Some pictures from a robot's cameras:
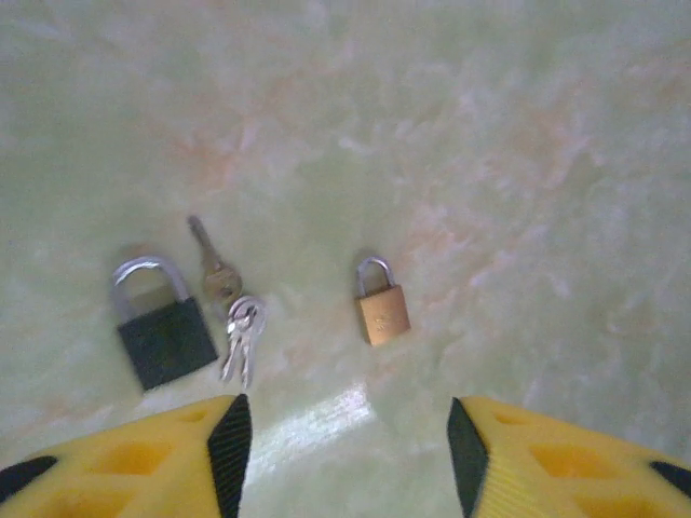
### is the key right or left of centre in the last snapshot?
Left

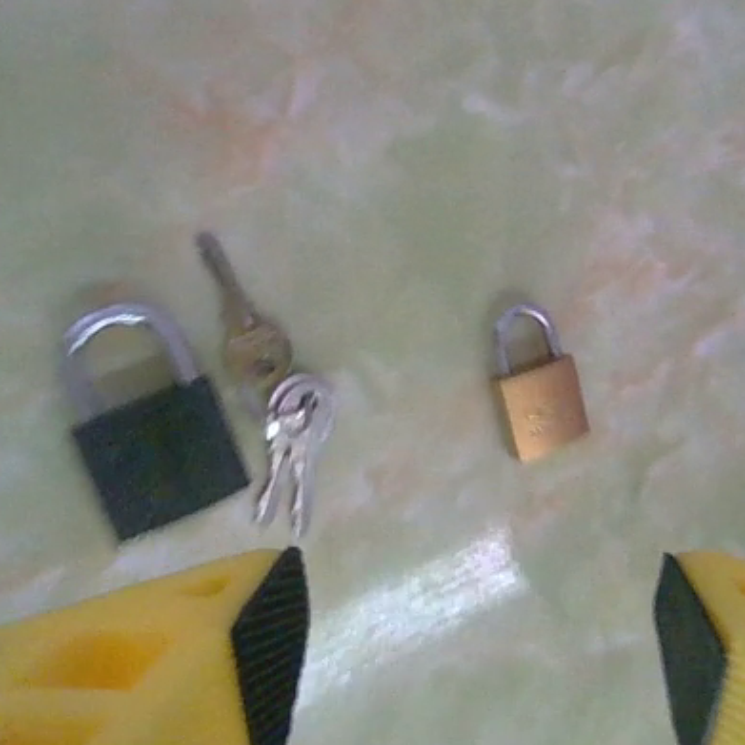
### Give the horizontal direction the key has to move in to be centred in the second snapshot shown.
Right

